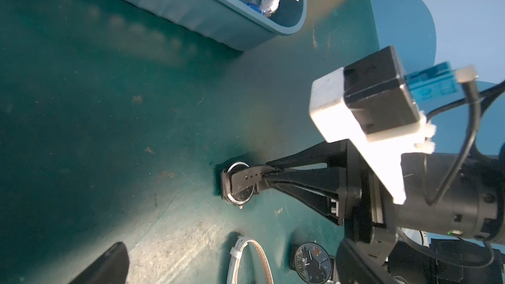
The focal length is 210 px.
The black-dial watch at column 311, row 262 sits 186 millimetres from the gripper's fingertips.
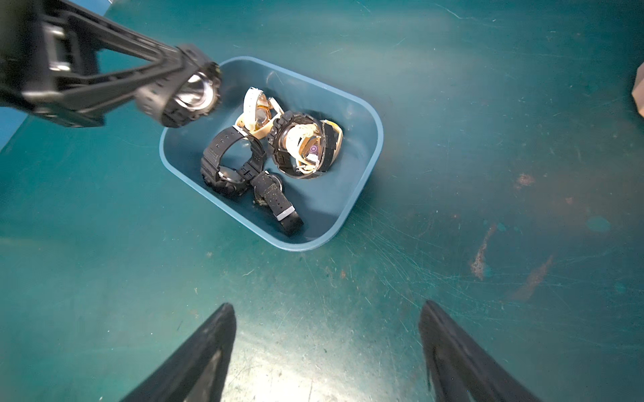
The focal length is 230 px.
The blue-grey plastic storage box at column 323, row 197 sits 193 millimetres from the gripper's fingertips.
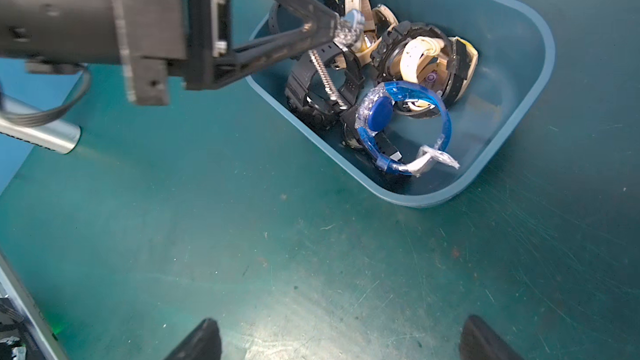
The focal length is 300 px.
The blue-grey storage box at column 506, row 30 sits 244 millimetres from the gripper's fingertips.
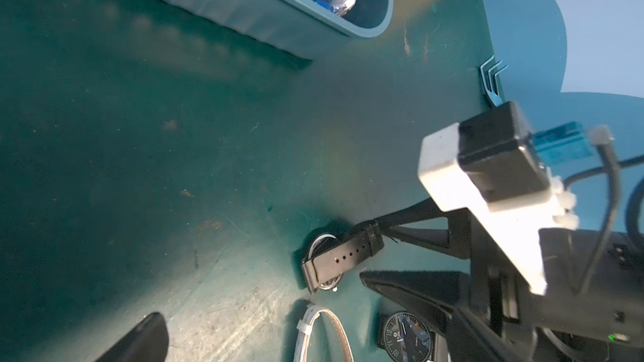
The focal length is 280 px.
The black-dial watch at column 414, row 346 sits 190 millimetres from the gripper's fingertips.
